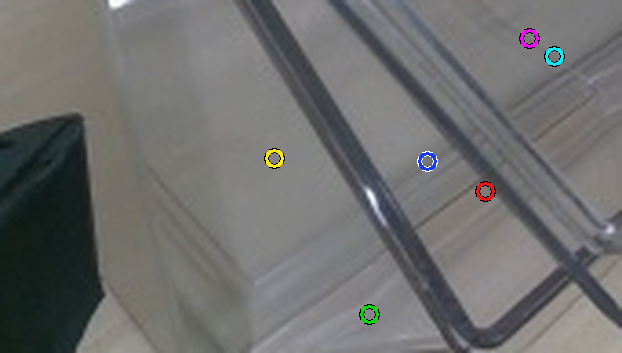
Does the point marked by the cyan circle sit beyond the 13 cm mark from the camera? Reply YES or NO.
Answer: YES.
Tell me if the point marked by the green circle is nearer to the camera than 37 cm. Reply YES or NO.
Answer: YES.
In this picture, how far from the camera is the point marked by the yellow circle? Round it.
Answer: 20 cm.
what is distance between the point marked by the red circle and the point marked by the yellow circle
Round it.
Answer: 5 cm.
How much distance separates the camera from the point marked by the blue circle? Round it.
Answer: 20 cm.
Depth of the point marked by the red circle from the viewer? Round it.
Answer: 20 cm.
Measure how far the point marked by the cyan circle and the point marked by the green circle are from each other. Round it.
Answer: 11 cm.
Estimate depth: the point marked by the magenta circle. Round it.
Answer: 23 cm.
